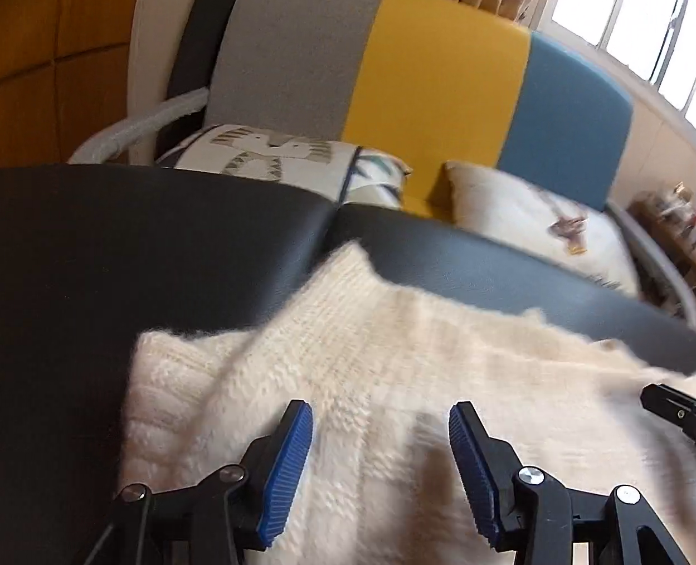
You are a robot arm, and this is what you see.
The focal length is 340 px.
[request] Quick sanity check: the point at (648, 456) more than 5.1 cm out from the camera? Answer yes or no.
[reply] yes
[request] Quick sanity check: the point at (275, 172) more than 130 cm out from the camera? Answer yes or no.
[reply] no
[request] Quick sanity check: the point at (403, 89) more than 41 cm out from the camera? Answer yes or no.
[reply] yes
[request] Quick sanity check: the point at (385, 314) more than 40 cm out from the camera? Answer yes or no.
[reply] no
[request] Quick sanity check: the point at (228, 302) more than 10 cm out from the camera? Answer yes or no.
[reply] yes
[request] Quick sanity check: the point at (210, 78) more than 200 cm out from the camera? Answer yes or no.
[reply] no
